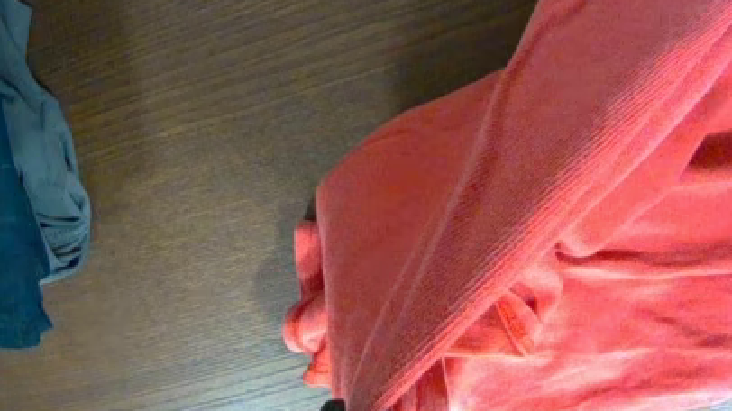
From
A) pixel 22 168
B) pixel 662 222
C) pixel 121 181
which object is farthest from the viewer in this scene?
pixel 121 181

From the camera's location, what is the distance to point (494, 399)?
12.44 inches

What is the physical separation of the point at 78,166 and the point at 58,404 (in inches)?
6.34

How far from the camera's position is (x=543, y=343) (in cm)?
29.9

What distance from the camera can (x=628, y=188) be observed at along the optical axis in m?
0.258

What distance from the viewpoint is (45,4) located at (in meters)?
0.331

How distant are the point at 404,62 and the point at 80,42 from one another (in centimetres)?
18.4

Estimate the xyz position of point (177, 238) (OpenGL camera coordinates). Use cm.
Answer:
(-11.0, -2.0, -34.2)

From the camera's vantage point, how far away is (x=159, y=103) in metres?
0.330

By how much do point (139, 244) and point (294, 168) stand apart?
4.24 inches

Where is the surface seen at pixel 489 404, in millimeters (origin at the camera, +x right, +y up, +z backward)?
(68, -109, -317)

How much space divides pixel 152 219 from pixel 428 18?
0.192m

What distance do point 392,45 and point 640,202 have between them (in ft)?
0.466

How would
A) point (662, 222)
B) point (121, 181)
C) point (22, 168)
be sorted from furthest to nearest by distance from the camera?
point (121, 181) > point (22, 168) > point (662, 222)

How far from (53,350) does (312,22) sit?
26.4 centimetres

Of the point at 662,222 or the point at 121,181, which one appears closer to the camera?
the point at 662,222

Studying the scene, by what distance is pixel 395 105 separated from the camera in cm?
30.8

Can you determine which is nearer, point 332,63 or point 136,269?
point 332,63

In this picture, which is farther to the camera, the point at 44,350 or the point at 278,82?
the point at 44,350

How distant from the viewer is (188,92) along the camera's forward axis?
1.069 feet

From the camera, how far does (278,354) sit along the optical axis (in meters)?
0.345

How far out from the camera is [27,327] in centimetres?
28.2

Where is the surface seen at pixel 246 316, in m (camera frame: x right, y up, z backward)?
(-0.071, -0.066, -0.344)
